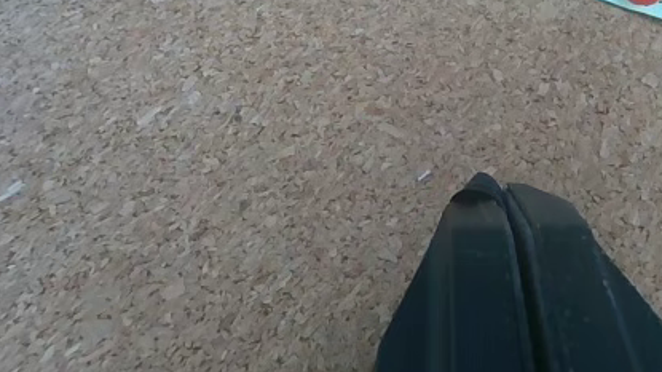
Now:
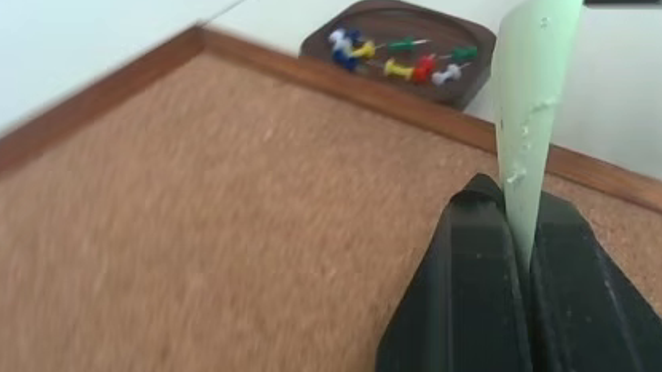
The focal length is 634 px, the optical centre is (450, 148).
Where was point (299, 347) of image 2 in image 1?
out of view
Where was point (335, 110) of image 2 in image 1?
out of view
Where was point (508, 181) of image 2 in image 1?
moved
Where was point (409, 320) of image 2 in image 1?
on the gripper
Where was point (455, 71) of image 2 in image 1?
out of view
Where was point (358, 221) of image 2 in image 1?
out of view
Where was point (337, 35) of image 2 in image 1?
out of view
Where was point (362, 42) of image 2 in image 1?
out of view
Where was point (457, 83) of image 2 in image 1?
out of view
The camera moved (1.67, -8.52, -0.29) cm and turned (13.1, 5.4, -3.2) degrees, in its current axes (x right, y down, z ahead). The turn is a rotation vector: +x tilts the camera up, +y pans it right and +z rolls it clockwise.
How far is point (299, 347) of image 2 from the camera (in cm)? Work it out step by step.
Match in image 1: out of view, so can't triangulate
Depth by eye ~ 18.0 cm
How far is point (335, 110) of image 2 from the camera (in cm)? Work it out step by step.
Match in image 1: out of view, so can't triangulate
Depth by eye ~ 27.4 cm
